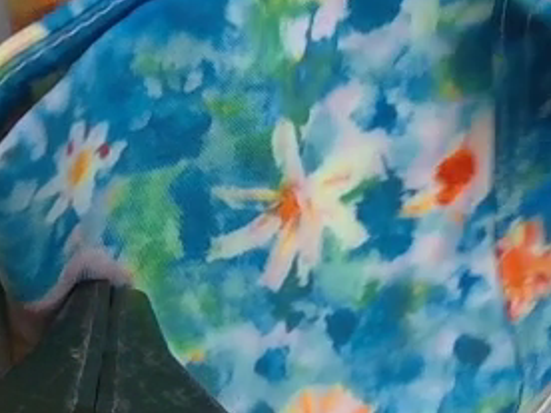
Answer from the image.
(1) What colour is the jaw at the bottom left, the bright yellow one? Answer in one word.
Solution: Black
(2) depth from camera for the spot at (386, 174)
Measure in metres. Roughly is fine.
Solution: Maybe 0.17 metres.
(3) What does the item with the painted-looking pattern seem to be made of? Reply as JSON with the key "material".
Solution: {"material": "fabric"}
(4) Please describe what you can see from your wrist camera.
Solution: A piece of printed fabric fills almost the whole view, with pale, loosely painted flowers with orange and yellow centres on a blue and green background. A dark, scuffed gripper finger comes in at the bottom left, and there are seams or folded edges near the top left and along the right.
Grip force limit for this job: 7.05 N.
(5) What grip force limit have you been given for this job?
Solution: My grip force limit for this job is 7.05 N.
